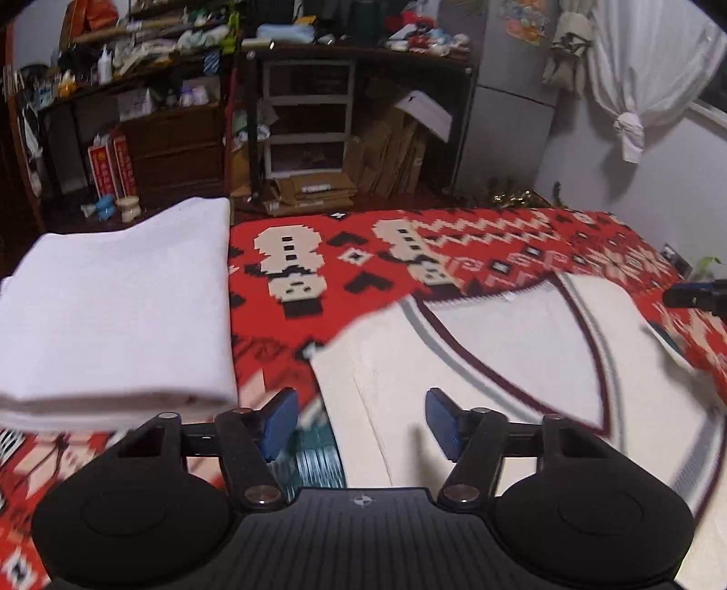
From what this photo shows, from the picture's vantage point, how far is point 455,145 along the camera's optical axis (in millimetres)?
1409

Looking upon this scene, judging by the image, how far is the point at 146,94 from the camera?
1.02 meters

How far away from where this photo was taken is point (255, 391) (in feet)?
0.68

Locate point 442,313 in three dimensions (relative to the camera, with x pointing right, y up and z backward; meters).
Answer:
(0.064, 0.002, -0.268)

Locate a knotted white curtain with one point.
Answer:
(636, 91)

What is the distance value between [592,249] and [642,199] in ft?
3.73

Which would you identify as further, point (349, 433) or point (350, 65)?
point (350, 65)

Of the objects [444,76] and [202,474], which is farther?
[444,76]

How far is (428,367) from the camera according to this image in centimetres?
22.4

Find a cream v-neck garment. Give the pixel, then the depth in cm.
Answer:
(514,345), 24.8 cm

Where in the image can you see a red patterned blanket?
[318, 254]

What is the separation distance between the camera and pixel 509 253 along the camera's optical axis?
14.26 inches

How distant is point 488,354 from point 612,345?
0.461 feet

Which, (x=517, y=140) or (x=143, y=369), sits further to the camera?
(x=517, y=140)

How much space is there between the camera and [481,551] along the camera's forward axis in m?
0.04

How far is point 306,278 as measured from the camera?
0.29 metres

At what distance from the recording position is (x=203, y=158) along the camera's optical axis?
4.157 feet

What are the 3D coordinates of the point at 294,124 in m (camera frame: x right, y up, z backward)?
(-0.346, 0.969, -1.483)

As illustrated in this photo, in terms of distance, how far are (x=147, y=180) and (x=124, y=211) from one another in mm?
197

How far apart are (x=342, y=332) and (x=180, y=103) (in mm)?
1543
